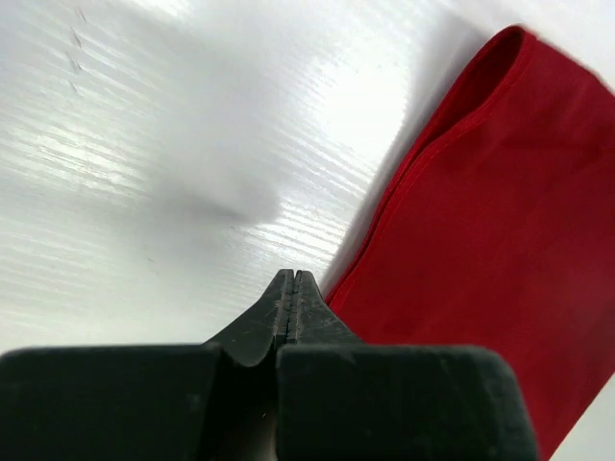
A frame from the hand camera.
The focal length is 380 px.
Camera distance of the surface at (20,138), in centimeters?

about 13.3 cm

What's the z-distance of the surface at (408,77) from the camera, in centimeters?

about 15.7 cm

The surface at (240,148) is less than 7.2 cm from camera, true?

no

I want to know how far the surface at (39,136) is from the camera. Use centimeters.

about 13.4 cm

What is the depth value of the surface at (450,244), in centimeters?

about 20.1 cm

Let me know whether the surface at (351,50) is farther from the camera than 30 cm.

no

